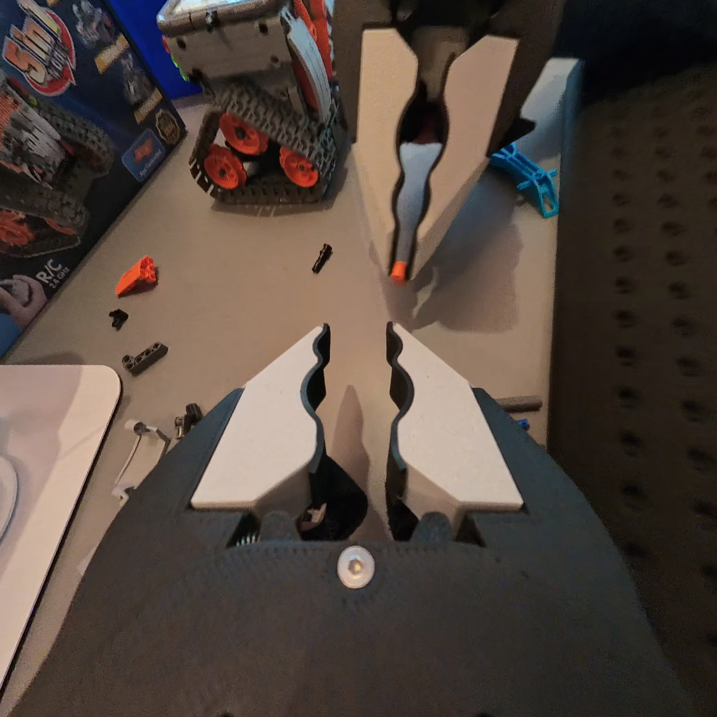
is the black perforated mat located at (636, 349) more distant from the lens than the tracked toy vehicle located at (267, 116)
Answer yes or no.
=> No.
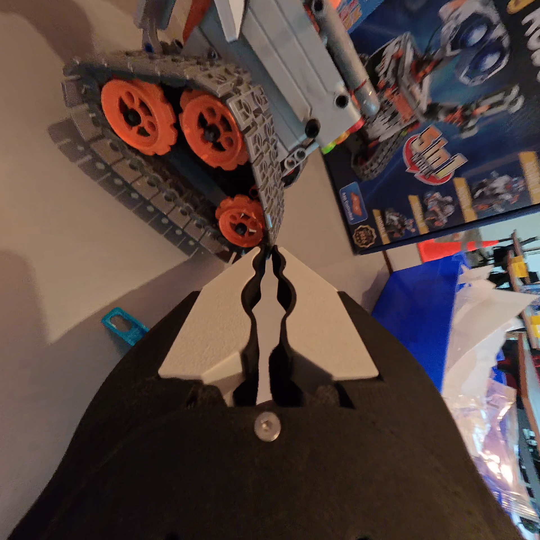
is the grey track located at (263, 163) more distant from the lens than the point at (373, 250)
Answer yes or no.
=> No.
